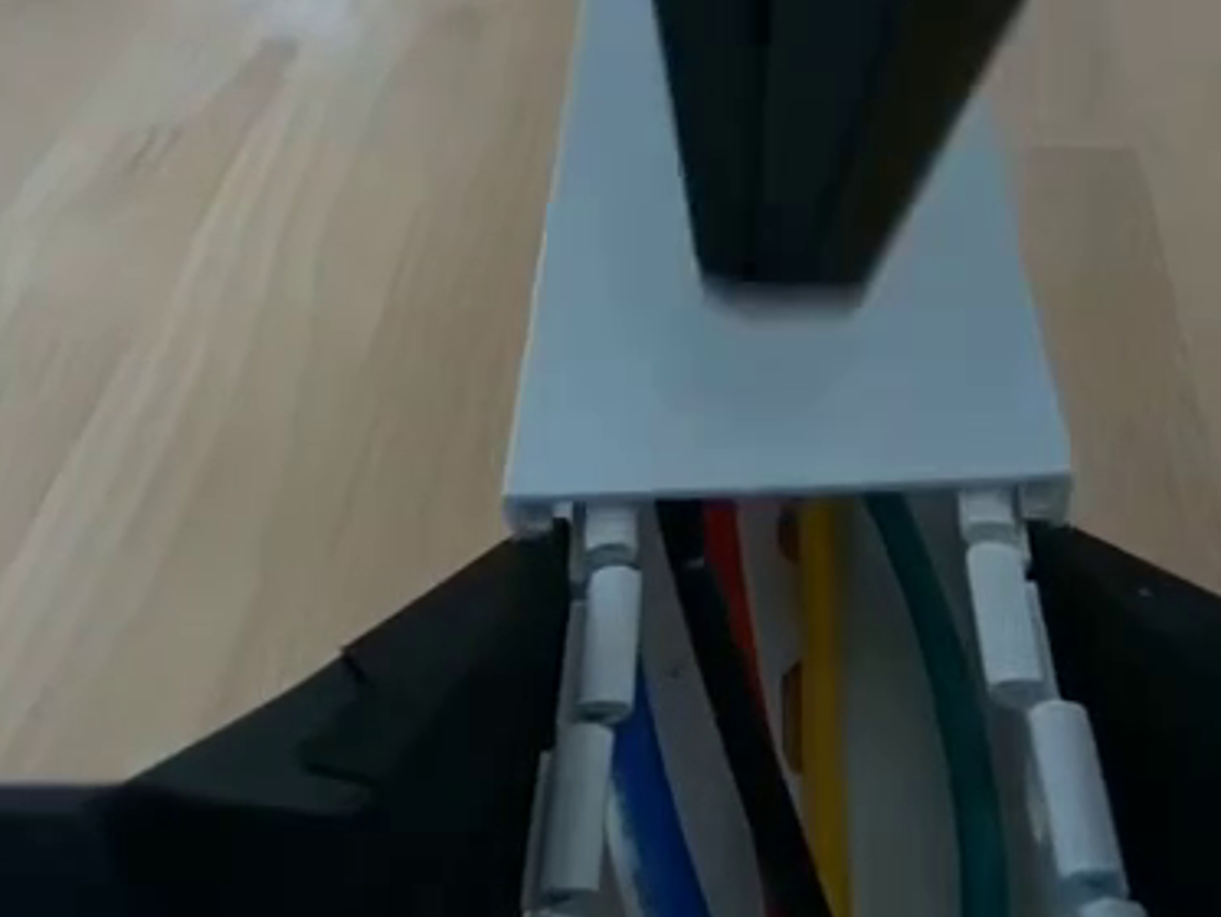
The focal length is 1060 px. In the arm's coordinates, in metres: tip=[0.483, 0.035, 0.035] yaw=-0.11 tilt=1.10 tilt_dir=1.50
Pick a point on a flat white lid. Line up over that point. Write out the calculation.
Flat white lid: at (783, 391)
Where the gripper would land: (809, 567)
Error right in the image ≈ -0.002 m
Error up in the image ≈ 0.007 m
Image right, in the arm's axes = (cos(yaw), sin(yaw)) = (cos(-0.11), sin(-0.11)) = (0.994, -0.110)
Image up, in the arm's axes = (-sin(yaw), cos(yaw)) = (0.110, 0.994)
Move = error right * image right + error up * image up = -0.002 * (0.994, -0.110) + 0.007 * (0.110, 0.994) = (-0.001, 0.007) m
Goal = tip + move = (0.483, 0.035) + (-0.001, 0.007) = (0.482, 0.042) m
Distance to move = sqrt((-0.001)^2 + 0.007^2) = 0.007 m
Lined up to begin with (within 0.02 m)? 0.007 < 0.02, so yes
